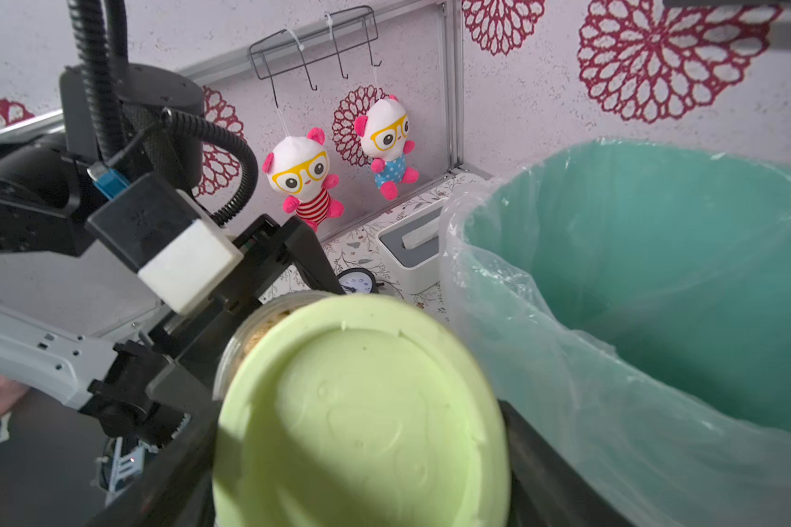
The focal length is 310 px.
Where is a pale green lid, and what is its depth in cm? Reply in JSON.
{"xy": [357, 419], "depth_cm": 7.9}
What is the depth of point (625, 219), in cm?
29.6
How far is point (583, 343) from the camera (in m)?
0.157
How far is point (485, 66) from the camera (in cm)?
66.6
